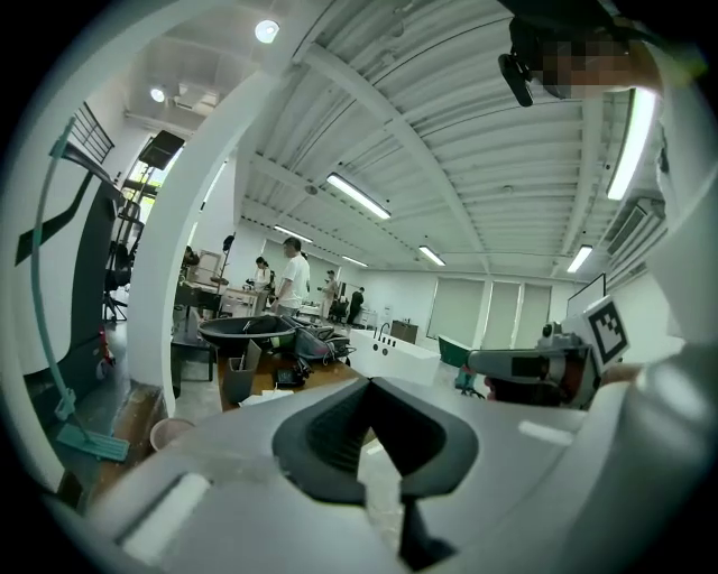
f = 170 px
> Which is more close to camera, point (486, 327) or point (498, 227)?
Point (498, 227)
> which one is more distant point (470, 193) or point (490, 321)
Point (490, 321)
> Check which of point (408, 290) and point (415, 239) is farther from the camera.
Point (408, 290)
